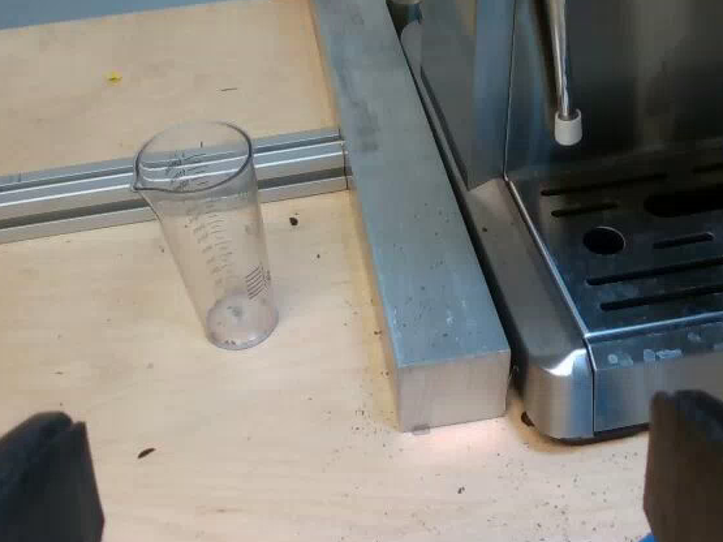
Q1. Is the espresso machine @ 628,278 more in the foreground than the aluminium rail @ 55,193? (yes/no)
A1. yes

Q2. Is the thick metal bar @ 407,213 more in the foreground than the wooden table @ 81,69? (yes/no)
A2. yes

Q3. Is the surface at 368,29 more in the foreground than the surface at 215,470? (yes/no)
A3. no

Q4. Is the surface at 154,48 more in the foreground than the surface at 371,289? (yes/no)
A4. no

